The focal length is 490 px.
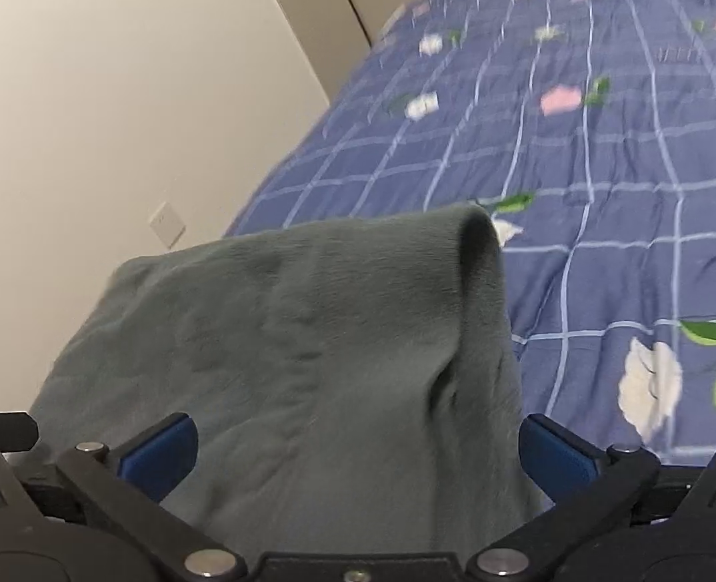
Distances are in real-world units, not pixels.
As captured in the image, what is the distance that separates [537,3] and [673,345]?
73.1cm

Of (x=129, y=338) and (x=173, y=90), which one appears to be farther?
(x=173, y=90)

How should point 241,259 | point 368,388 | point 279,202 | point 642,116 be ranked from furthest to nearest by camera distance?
point 279,202 → point 642,116 → point 241,259 → point 368,388

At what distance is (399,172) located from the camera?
17.53 inches

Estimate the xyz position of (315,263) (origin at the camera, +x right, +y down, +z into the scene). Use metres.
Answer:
(-0.018, -0.012, 0.210)

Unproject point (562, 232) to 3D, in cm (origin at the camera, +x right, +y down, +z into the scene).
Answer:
(13.0, -3.7, 29.7)

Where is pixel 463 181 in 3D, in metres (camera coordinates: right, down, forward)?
(0.085, -0.089, 0.390)

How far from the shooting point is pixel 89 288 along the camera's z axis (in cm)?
105.7

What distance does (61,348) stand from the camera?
98.0 centimetres

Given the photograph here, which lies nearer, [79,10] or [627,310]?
[627,310]

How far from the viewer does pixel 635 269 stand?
0.821 feet

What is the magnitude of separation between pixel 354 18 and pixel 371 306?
1.731 m

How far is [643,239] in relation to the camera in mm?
263

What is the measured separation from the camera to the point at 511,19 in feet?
2.215

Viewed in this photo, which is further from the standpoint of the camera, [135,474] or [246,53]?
[246,53]

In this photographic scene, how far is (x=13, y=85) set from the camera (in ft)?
2.822

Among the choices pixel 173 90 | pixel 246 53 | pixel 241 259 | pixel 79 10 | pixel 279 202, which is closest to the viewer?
pixel 241 259

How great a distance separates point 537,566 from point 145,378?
21.9 centimetres

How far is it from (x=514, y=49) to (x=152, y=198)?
38.83 inches

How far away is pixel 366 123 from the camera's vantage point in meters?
0.564

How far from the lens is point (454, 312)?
0.589 ft

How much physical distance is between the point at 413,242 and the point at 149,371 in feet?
0.474

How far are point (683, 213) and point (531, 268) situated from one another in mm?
113
